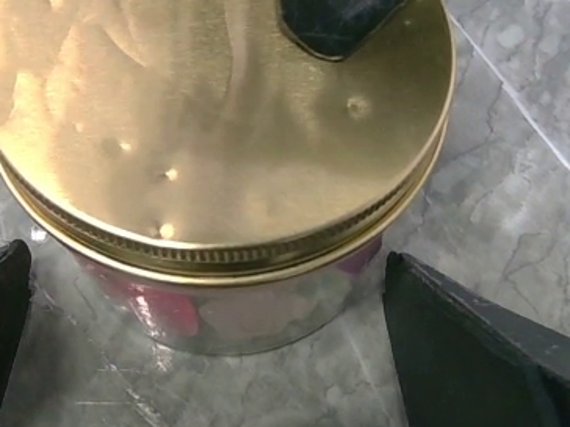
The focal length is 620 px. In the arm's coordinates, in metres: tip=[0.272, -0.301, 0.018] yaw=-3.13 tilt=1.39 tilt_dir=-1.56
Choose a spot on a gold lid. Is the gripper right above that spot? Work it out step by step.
Gold lid: pixel (188, 147)
Where the gripper would land: (205, 262)
Error right in the picture ≈ 0.000 m
Error up in the picture ≈ -0.007 m, after correcting for the viewing angle (in raw pixels, the point is above the landing spot)
Picture right, in the arm's axes = (cos(yaw), sin(yaw)) = (cos(-3.13), sin(-3.13)) = (-1.000, -0.012)
Picture up, in the arm's axes = (-sin(yaw), cos(yaw)) = (0.012, -1.000)
Move = error right * picture right + error up * picture up = 0.000 * (-1.000, -0.012) + (-0.007) * (0.012, -1.000) = (0.000, 0.007) m
Goal = tip + move = (0.272, -0.301) + (0.000, 0.007) = (0.272, -0.294) m
Distance to move = sqrt(0.000^2 + 0.007^2) = 0.007 m
Lined up (within 0.02 m)? 0.007 < 0.02, so yes
